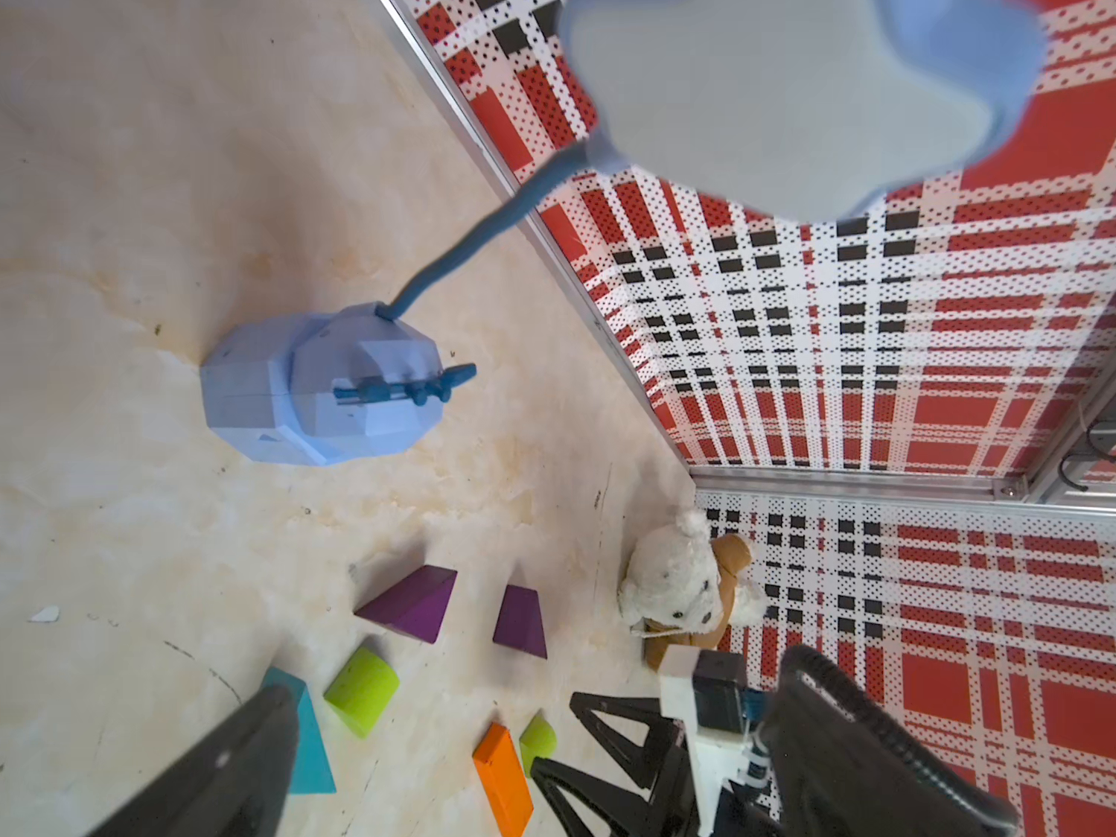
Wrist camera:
Since the plush bear won't move, the lime-green block at (362, 689) must go to the right in the image to meet it.
The answer for where the orange bar is vertically in the image relative to the plush bear is down.
direction to move the orange bar to reach the teal triangle, left or right: left
the plush bear is the destination; in depth from the camera, the lime-green block at (362, 689) goes farther
